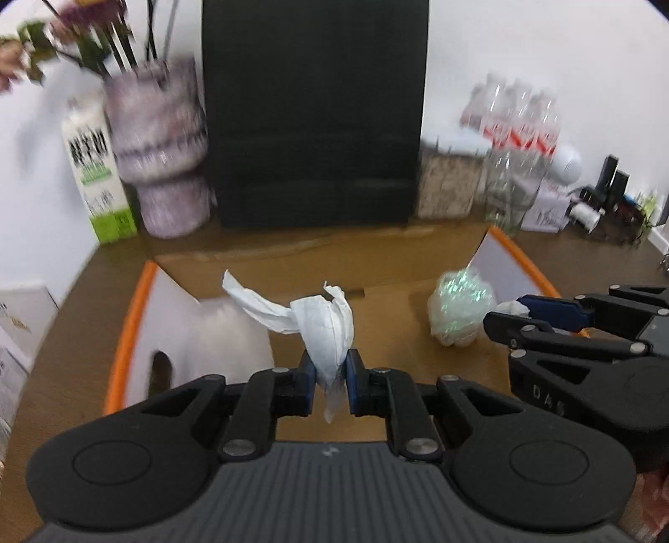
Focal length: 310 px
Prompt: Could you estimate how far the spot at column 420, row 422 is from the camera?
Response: 7.0 centimetres

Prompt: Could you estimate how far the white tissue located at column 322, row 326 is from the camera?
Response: 13.6 centimetres

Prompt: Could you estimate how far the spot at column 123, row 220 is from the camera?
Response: 39.1 centimetres

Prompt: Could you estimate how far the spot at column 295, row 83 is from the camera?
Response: 29.6 centimetres

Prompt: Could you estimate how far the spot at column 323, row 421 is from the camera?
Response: 21.4 centimetres

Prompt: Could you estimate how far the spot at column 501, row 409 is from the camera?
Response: 7.3 centimetres

